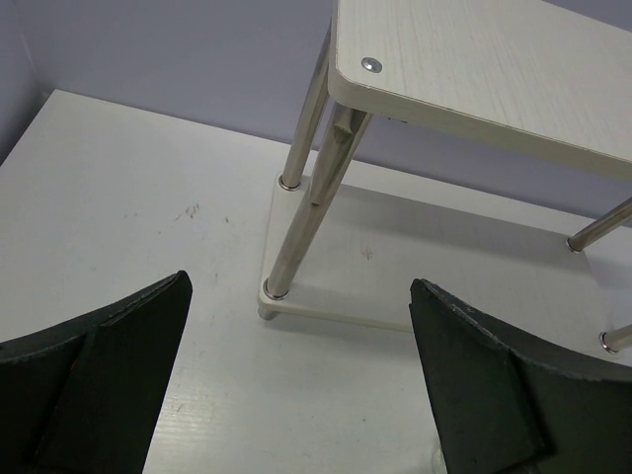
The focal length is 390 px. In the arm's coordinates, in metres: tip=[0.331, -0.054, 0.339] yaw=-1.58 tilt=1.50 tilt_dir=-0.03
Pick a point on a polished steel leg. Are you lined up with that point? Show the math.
Polished steel leg: at (348, 123)
Spot straight below the gripper: (224, 427)
Offset right in the picture ~ 0.027 m
Offset up in the picture ~ 0.115 m
Picture right, in the arm's axes = (cos(yaw), sin(yaw)) = (cos(-1.58), sin(-1.58)) = (-0.009, -1.000)
Picture up, in the arm's axes = (-sin(yaw), cos(yaw)) = (1.000, -0.009)
Move = offset right * picture right + offset up * picture up = 0.027 * (-0.009, -1.000) + 0.115 * (1.000, -0.009) = (0.115, -0.028) m
New position = tip + move = (0.331, -0.054) + (0.115, -0.028) = (0.446, -0.082) m
Length of the move = sqrt(0.115**2 + (-0.028)**2) = 0.118 m
Lined up (within 0.02 m)? 0.118 >= 0.02, so no
